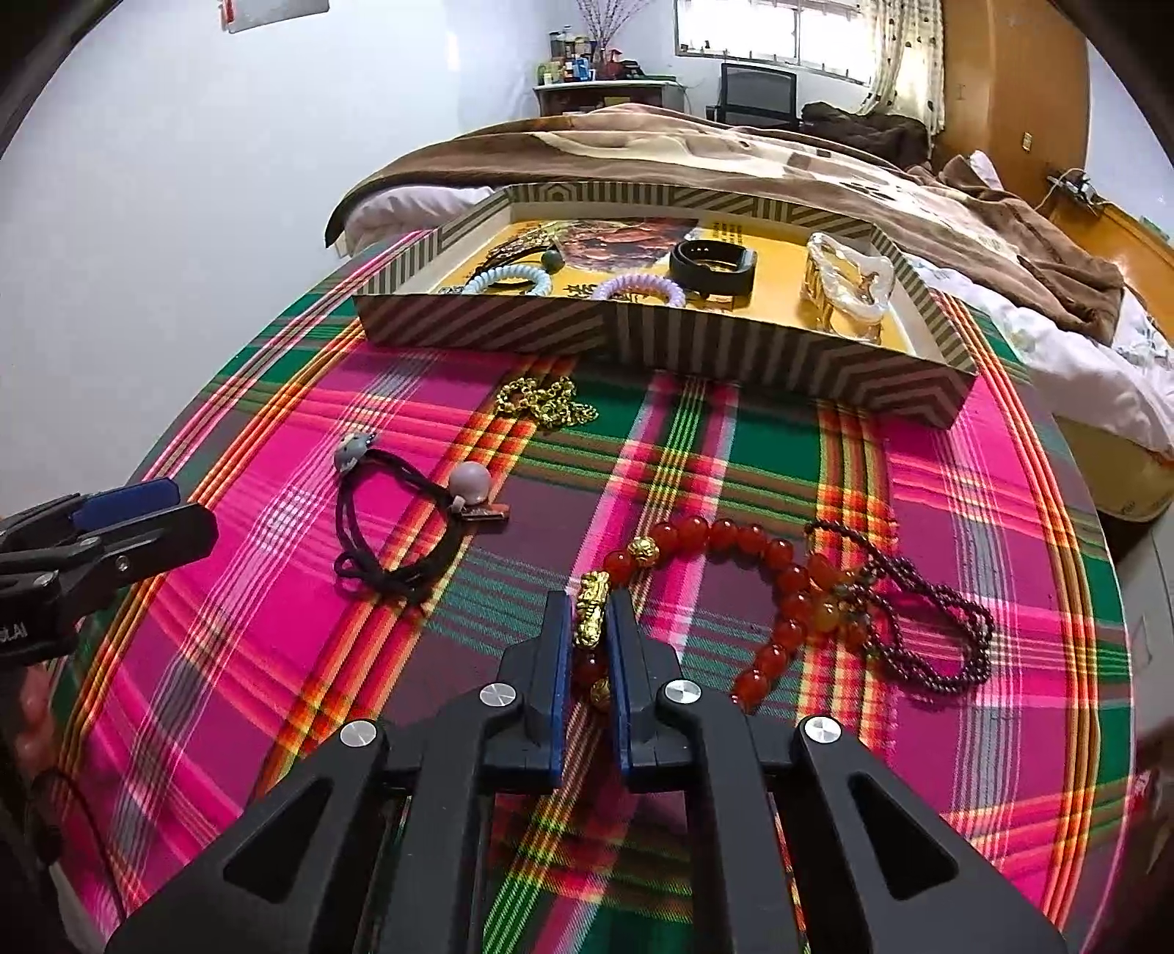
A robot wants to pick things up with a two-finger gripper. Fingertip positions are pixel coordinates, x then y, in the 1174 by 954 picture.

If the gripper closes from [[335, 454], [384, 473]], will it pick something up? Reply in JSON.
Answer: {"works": true}

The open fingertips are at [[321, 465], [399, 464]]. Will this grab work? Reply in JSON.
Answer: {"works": true}

